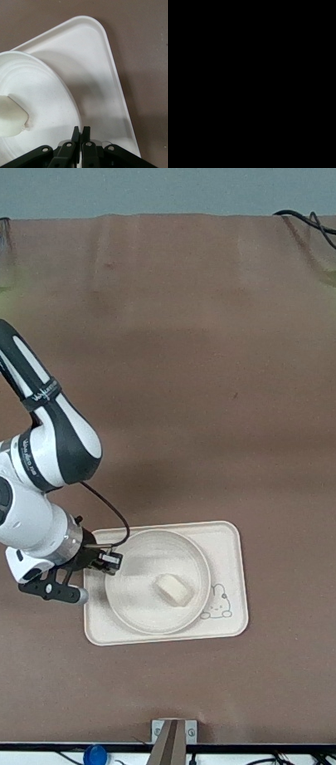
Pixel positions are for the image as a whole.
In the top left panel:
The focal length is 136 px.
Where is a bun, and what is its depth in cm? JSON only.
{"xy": [3, 117], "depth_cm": 16.4}
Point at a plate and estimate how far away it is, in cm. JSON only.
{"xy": [48, 101], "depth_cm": 17.5}
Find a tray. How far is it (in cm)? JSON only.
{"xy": [93, 67], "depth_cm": 16.5}
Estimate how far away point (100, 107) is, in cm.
16.7
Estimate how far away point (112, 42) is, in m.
0.159
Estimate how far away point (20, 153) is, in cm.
20.7
